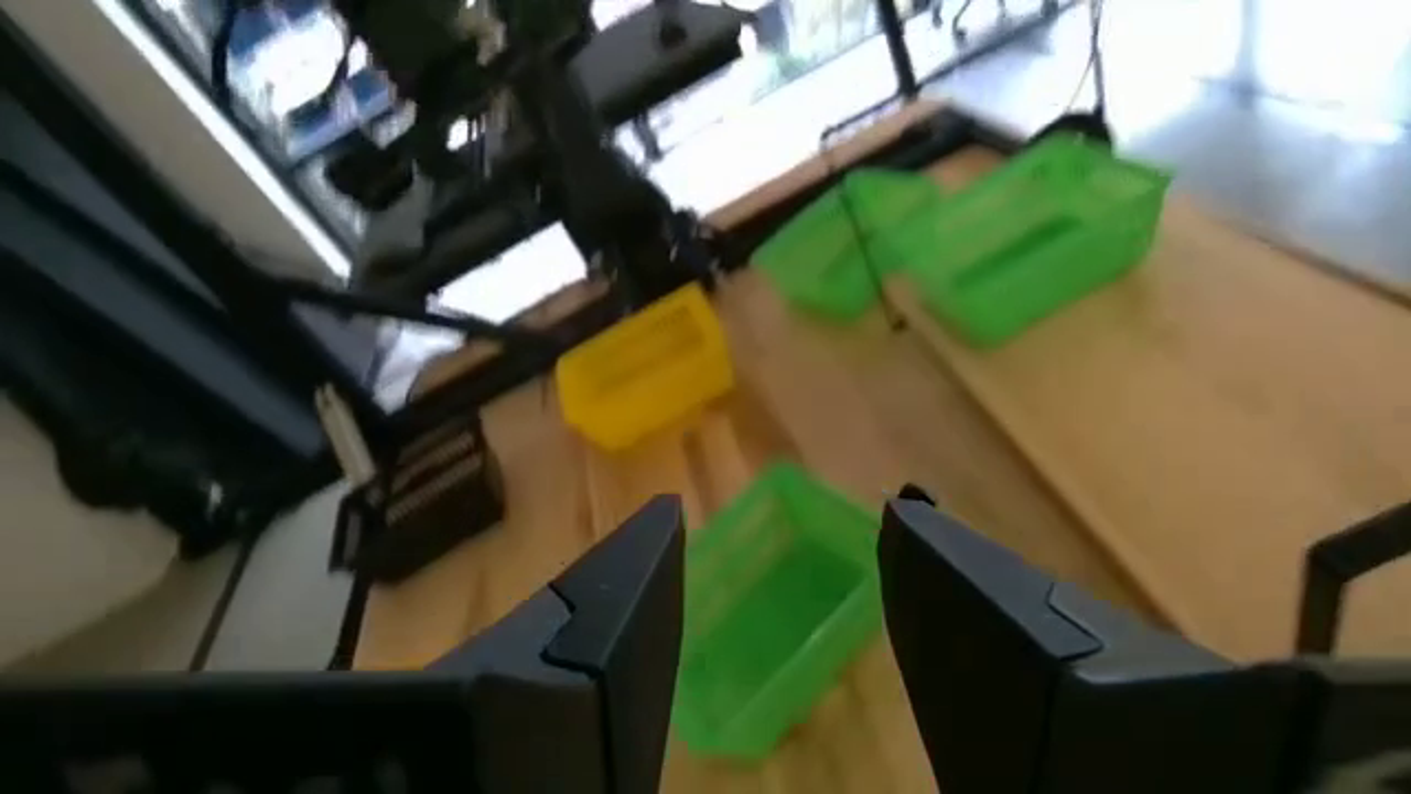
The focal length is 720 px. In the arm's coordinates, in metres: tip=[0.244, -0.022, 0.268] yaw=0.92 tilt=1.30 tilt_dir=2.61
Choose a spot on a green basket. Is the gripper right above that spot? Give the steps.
Green basket: at (781, 554)
Where the gripper would land: below the picture
Offset right in the picture ≈ -0.086 m
Offset up in the picture ≈ 0.232 m
Picture right, in the arm's axes = (cos(yaw), sin(yaw)) = (cos(0.92), sin(0.92)) = (0.606, 0.796)
Picture up, in the arm's axes = (-sin(yaw), cos(yaw)) = (-0.796, 0.606)
Move = offset right · picture right + offset up · picture up = -0.086 · (0.606, 0.796) + 0.232 · (-0.796, 0.606) = (-0.237, 0.072) m
Target = tip + move = (0.244, -0.022) + (-0.237, 0.072) = (0.007, 0.050) m
Length of the move = √((-0.237)² + 0.072²) = 0.248 m
Lined up (within 0.02 m)? 0.248 ≥ 0.02, so no
